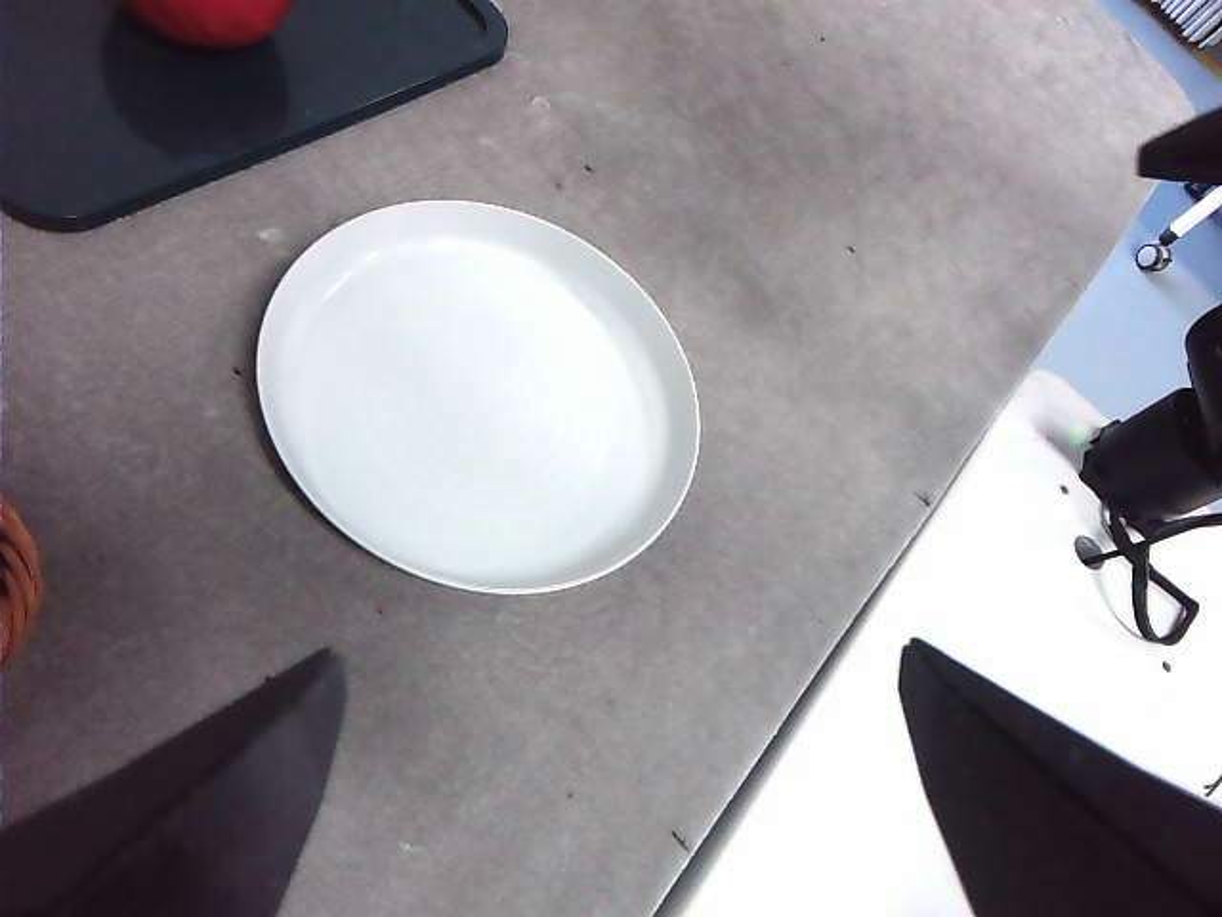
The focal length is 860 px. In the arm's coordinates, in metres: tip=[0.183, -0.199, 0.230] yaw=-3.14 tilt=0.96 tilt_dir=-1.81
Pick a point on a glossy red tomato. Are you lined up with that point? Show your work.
Glossy red tomato: pixel (218, 33)
Going straight down, the gripper lands at: (426, 865)
Offset right in the image: about -0.134 m
Offset up in the image: about 0.319 m
Image right, in the arm's axes = (cos(yaw), sin(yaw)) = (cos(-3.14), sin(-3.14)) = (-1.000, -0.002)
Image up, in the arm's axes = (-sin(yaw), cos(yaw)) = (0.002, -1.000)
Move = offset right * image right + offset up * image up = -0.134 * (-1.000, -0.002) + 0.319 * (0.002, -1.000) = (0.135, -0.319) m
Goal = tip + move = (0.183, -0.199) + (0.135, -0.319) = (0.318, -0.518) m
Distance to move = sqrt(0.135^2 + (-0.319)^2) = 0.346 m
Lined up (within 0.02 m)? 0.346 >= 0.02, so no
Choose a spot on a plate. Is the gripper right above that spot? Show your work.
Plate: pixel (478, 392)
Going straight down, the gripper lands at: (426, 865)
Offset right in the image: about -0.002 m
Offset up in the image: about 0.184 m
Image right, in the arm's axes = (cos(yaw), sin(yaw)) = (cos(-3.14), sin(-3.14)) = (-1.000, -0.002)
Image up, in the arm's axes = (-sin(yaw), cos(yaw)) = (0.002, -1.000)
Move = offset right * image right + offset up * image up = -0.002 * (-1.000, -0.002) + 0.184 * (0.002, -1.000) = (0.002, -0.184) m
Goal = tip + move = (0.183, -0.199) + (0.002, -0.184) = (0.185, -0.383) m
Distance to move = sqrt(0.002^2 + (-0.184)^2) = 0.184 m
Lined up (within 0.02 m)? 0.184 >= 0.02, so no
